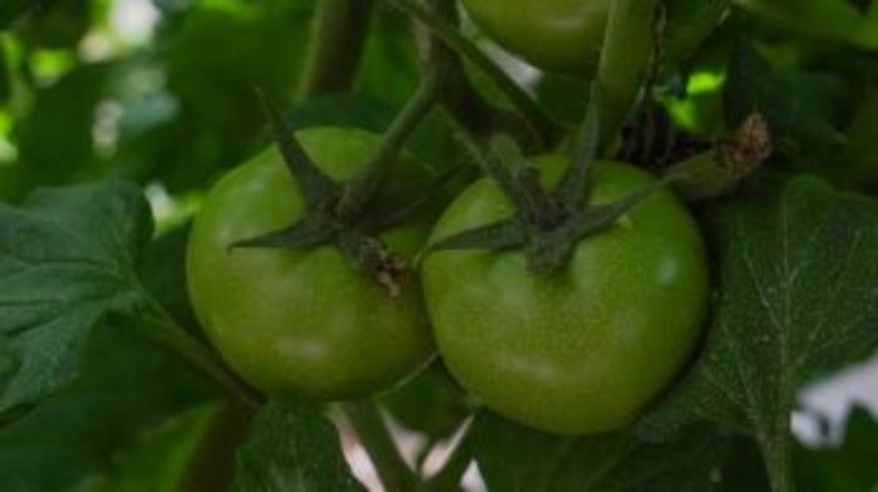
Prompt: checking depth order, the spot at pixel (79, 246) or the tomato cluster at (483, 291) nearer the camera?
a) the spot at pixel (79, 246)
b) the tomato cluster at (483, 291)
Response: b

Prompt: checking depth order, the spot at pixel (785, 326) or the spot at pixel (84, 263) nearer the camera?
a) the spot at pixel (785, 326)
b) the spot at pixel (84, 263)
Response: a

Prompt: Estimate the distance that separates the spot at pixel (755, 99) and the tomato calyx at (543, 205).
a) 4 inches
b) 2 inches
c) 1 inch
Response: a

Prompt: How far into the scene is the tomato calyx at (543, 205), counting from the camera?
a) 17 inches
b) 24 inches
Response: b

Prompt: Depth estimate for the spot at pixel (755, 99), please.
a) 27 inches
b) 46 inches
c) 16 inches
d) 10 inches
Response: a

Prompt: How much distance lies between the spot at pixel (785, 326) and the tomato cluster at (483, 291), point to point?
a) 3 inches
b) 1 inch
Response: a

